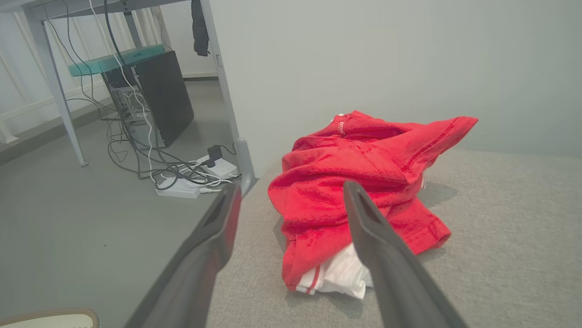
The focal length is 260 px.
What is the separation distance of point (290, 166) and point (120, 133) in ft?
6.554

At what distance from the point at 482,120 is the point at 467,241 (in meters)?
0.506

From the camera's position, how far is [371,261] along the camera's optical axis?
0.246 feet

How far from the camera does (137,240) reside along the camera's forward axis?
0.879 meters

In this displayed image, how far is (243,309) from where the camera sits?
0.760 feet

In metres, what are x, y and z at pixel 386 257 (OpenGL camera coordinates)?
(0.026, -0.026, -0.068)

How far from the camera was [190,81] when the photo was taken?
321.2cm

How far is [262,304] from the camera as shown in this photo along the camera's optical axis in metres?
0.233

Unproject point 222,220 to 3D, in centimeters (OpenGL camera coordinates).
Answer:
(-2.2, -1.8, -8.2)

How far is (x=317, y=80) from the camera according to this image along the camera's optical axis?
700 millimetres

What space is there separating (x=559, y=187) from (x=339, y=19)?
534mm

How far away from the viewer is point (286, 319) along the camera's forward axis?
0.216 meters

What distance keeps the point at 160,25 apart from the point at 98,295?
116.46 inches

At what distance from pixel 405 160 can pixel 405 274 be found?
0.197m

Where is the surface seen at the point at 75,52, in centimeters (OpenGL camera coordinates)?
(-172.8, 89.6, -204.9)

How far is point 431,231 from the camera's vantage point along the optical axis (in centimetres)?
23.2

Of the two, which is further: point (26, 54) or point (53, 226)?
point (26, 54)

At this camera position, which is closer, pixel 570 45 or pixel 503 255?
pixel 503 255

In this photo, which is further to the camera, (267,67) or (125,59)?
(125,59)

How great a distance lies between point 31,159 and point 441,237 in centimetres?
238.0

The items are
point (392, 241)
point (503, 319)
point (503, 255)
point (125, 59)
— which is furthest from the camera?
point (125, 59)

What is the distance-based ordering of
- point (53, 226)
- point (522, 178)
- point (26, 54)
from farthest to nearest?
point (26, 54), point (53, 226), point (522, 178)

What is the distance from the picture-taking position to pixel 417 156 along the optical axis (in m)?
0.249
